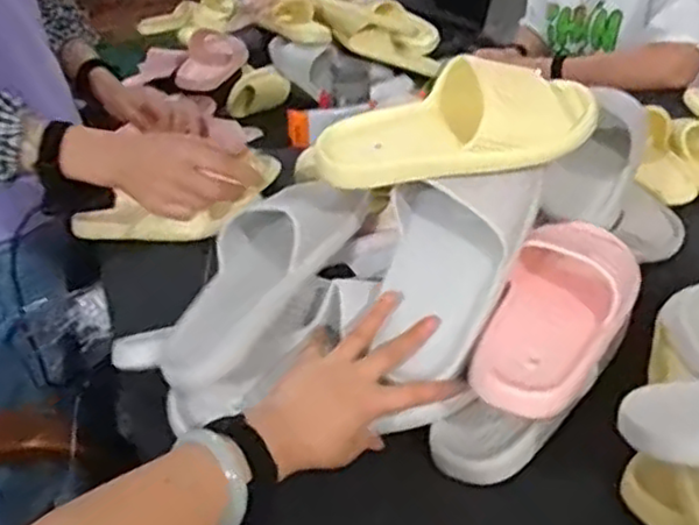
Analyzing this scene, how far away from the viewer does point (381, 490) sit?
25.05 inches

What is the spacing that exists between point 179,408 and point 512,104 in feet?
1.232

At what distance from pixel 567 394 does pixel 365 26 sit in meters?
1.233

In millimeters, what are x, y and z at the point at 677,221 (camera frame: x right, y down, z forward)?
(387, -49, 939)

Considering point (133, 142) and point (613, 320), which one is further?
point (133, 142)

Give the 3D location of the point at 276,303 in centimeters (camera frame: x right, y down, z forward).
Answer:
(-6.2, 3.4, 67.6)

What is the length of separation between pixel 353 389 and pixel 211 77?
0.988 metres

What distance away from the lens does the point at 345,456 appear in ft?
1.990

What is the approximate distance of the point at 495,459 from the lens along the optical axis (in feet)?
2.088

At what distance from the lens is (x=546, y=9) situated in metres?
1.618

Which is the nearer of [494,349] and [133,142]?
[494,349]

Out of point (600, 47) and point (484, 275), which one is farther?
point (600, 47)

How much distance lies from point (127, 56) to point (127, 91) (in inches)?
42.07

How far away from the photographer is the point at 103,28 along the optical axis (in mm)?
2368

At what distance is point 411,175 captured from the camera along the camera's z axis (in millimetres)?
642

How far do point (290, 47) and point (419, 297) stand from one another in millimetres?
1029

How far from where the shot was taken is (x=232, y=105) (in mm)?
1521

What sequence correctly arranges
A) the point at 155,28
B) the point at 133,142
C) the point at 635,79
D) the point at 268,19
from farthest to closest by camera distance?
the point at 155,28, the point at 268,19, the point at 635,79, the point at 133,142

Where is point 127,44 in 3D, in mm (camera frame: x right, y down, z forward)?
(-600, -590, 2101)

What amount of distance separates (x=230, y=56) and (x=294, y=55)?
0.448 feet

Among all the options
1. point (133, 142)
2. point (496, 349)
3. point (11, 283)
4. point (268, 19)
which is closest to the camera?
point (496, 349)

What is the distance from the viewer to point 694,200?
0.999 meters

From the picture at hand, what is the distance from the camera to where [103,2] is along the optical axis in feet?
7.410
